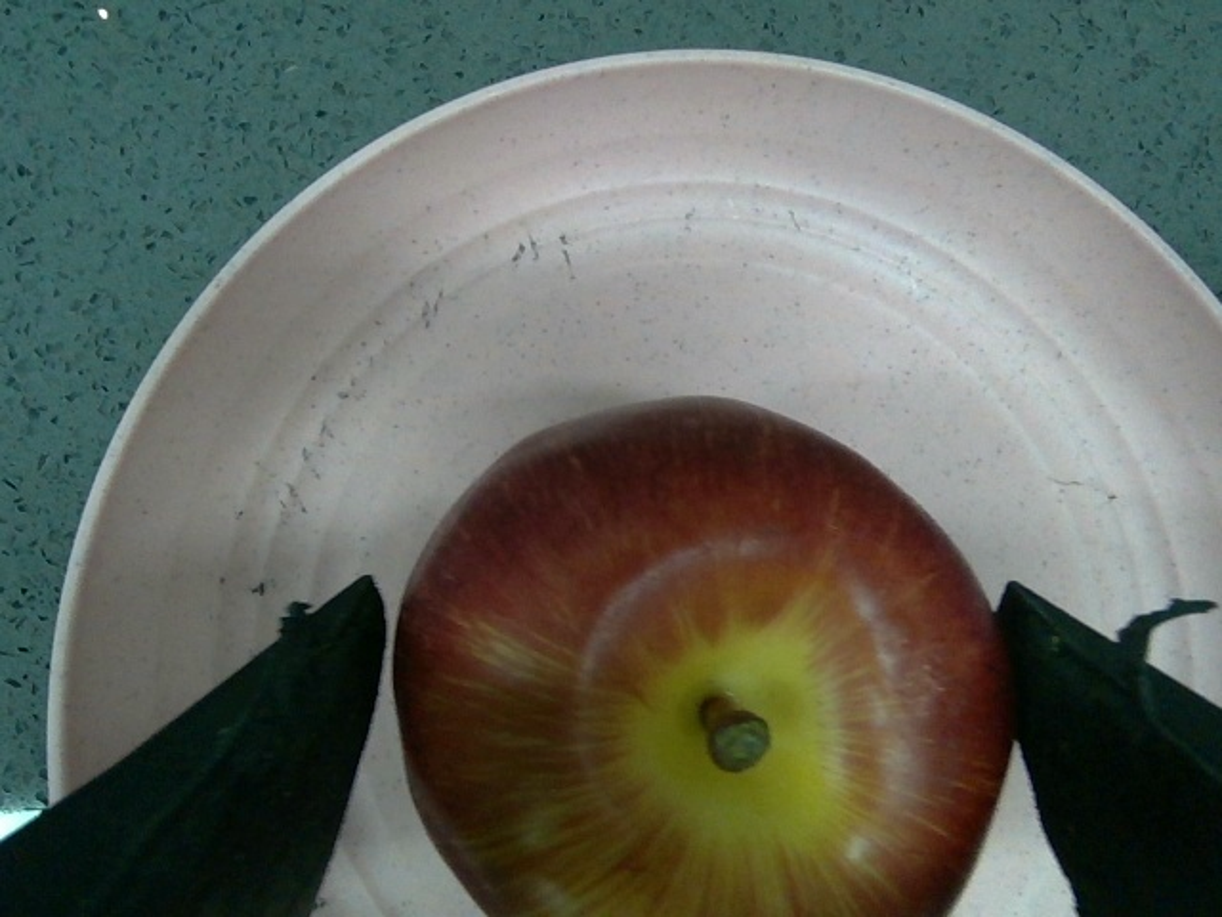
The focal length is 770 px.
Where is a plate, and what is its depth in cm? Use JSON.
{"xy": [808, 239], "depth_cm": 16.5}
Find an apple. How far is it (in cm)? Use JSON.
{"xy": [701, 677], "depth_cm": 7.9}
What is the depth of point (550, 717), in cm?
7.8
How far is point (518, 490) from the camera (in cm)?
8.8
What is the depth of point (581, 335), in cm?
16.0
